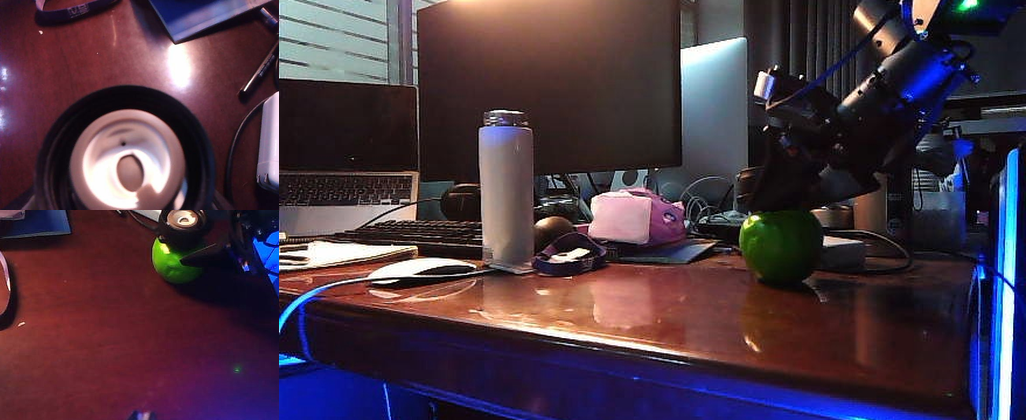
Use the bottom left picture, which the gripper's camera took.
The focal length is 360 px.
Determine the left-right offset of the black thermos bottle cap at pixel (182, 222) from the fingertips. Give it in cm. Leave out the unit. Positive means left.
-1.3
how far is the black thermos bottle cap at pixel (182, 222) in front of gripper along the direction its pointing
Give it in cm. Leave out the unit.
37.8
Forward gap along the gripper's pointing direction between gripper tips and the apple at pixel (173, 263), in cm? Leave out the unit.
37.4
